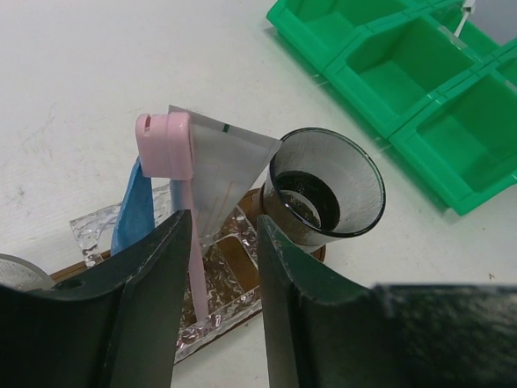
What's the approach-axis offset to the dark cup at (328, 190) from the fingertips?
about 9.0 cm
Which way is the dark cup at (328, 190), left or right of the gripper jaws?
right
